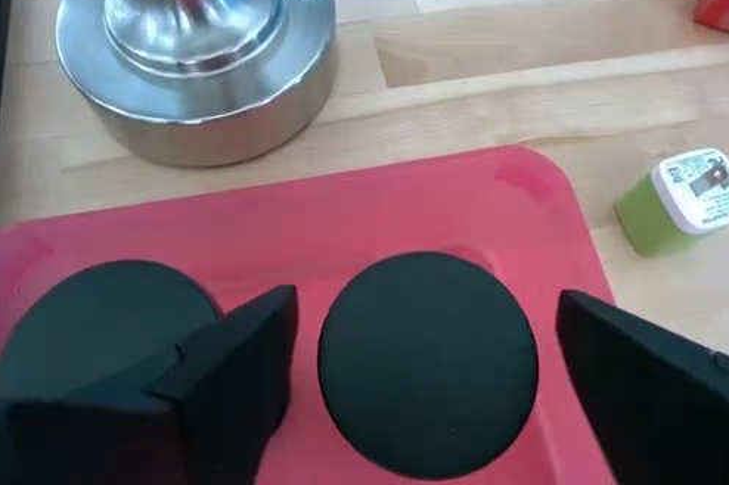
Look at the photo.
Which way should the camera pan to push the shallow pink-red plastic tray located at (524, 207) out of the frame as quickly as possible: left or right?
=> Left
Suppose the image is mirrored across its horizontal midline. Is the green-and-white plug block located at (685, 201) then left or right of centre?
=> Right
Taking x to grow rightward, would the offset dx = x_centre - x_object for the green-and-white plug block located at (685, 201) be negative or positive?
=> Negative
